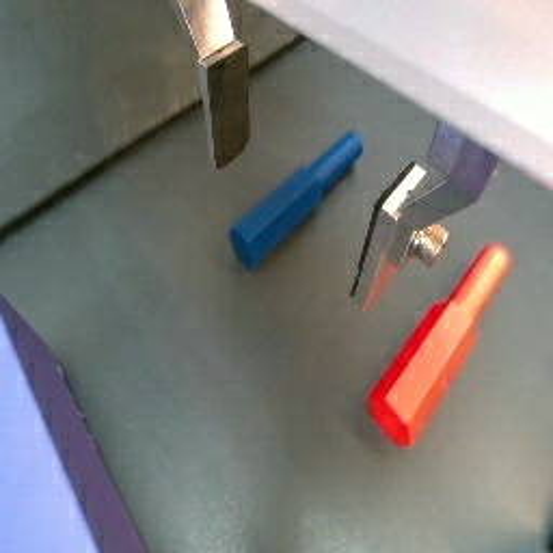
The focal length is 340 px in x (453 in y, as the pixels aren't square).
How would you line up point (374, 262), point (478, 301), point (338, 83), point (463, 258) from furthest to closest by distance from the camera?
point (338, 83) > point (463, 258) > point (478, 301) > point (374, 262)

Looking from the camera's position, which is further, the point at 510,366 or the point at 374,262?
the point at 510,366

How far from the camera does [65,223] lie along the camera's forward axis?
20.8 cm

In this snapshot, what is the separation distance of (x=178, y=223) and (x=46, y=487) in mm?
134

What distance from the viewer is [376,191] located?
22.3 centimetres

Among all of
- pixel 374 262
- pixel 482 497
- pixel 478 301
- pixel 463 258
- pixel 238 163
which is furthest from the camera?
pixel 238 163

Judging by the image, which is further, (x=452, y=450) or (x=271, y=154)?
(x=271, y=154)

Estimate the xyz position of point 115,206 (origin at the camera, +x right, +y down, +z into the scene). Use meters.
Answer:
(-0.098, -0.035, 0.215)

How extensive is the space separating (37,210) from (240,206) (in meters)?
0.129

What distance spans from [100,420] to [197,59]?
13.0 cm

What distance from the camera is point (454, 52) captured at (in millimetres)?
62

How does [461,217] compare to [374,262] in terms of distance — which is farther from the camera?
[461,217]

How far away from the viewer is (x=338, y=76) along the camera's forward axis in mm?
279

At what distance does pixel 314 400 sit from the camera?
16.2 cm

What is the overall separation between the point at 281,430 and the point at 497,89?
12.9cm

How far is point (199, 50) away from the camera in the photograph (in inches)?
5.62

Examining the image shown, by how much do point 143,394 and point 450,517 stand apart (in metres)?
0.143

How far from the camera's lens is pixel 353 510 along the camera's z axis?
5.58 inches

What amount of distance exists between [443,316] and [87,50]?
0.238m

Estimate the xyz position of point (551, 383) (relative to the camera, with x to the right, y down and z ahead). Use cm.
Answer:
(14.1, 3.9, 16.7)

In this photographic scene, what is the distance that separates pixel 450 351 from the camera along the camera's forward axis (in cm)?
15.2

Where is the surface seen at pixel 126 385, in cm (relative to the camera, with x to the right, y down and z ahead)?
(-7.0, 3.9, 16.4)

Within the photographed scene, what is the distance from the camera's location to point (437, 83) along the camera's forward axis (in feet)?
0.205
